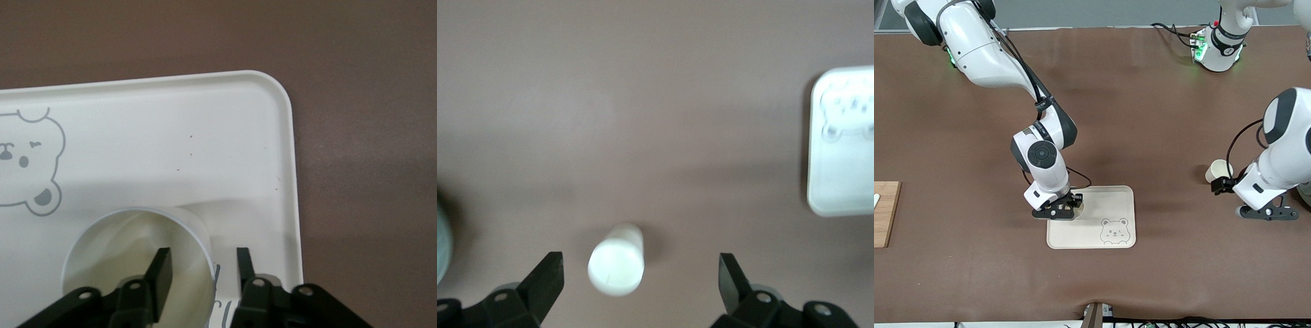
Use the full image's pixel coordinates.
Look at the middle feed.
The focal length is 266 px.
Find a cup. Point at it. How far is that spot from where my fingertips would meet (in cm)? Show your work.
Where the fingertips would meet: pixel (640, 266), depth: about 16.4 cm
Cup: pixel (616, 262), depth: about 37.4 cm
Forward = object depth - fingertip depth = 37.4 - 16.4 = 21.0 cm
Right of the fingertips: about -4.8 cm
Down from the fingertips: about 7.3 cm
Distance = sqrt(forward^2 + right^2 + down^2) = sqrt(21.0^2 + (-4.8)^2 + 7.3^2) = 22.7 cm
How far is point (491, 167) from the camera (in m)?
0.431
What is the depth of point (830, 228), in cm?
44.1
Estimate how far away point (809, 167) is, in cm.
41.4
